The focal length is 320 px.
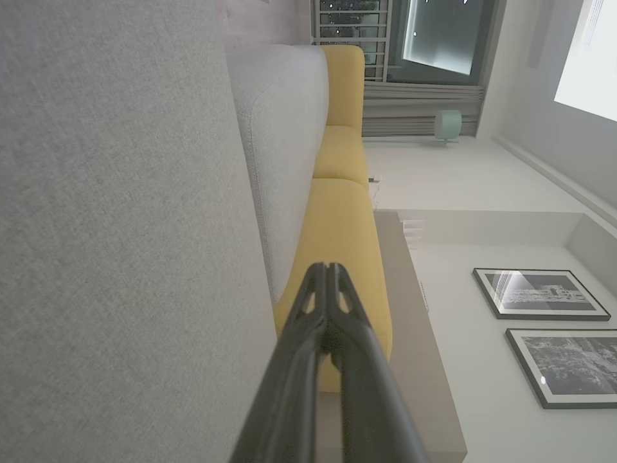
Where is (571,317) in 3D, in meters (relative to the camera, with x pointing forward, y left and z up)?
(1.560, -1.410, -0.463)

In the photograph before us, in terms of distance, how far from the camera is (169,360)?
231 mm

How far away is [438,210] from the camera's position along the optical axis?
2.121 meters

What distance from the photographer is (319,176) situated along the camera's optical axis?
187.1 cm

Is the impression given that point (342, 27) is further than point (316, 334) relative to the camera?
Yes

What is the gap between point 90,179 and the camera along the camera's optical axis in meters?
0.163

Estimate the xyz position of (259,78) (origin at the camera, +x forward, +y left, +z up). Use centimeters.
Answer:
(70.5, 10.6, 33.5)

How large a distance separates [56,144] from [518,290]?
7.045 ft

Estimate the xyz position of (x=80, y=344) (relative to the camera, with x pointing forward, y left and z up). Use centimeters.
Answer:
(15.7, 11.5, -5.7)

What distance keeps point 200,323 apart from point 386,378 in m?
0.244

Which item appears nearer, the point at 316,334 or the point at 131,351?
the point at 316,334

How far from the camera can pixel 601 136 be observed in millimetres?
2147

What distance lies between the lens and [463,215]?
2.112 metres

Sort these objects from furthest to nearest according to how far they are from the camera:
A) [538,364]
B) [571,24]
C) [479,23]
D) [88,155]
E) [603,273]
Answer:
[479,23], [571,24], [603,273], [538,364], [88,155]

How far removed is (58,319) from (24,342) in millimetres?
17

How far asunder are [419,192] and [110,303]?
2434 millimetres

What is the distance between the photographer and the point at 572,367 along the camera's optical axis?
51.69 inches

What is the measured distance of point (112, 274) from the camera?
0.177 metres

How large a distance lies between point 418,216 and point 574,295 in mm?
1028

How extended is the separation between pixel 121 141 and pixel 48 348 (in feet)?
0.373

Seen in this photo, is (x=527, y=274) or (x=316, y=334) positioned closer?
(x=316, y=334)

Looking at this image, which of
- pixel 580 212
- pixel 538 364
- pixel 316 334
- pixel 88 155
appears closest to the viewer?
pixel 316 334

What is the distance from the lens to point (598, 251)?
1848 millimetres
